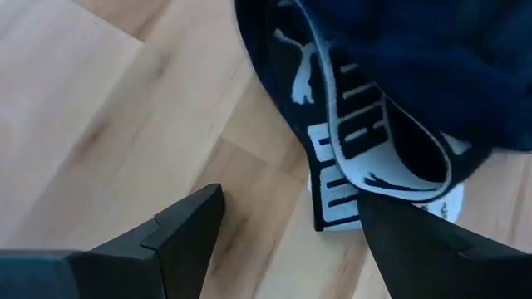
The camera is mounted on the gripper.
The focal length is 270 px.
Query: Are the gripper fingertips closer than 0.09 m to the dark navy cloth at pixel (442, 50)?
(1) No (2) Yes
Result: (2)
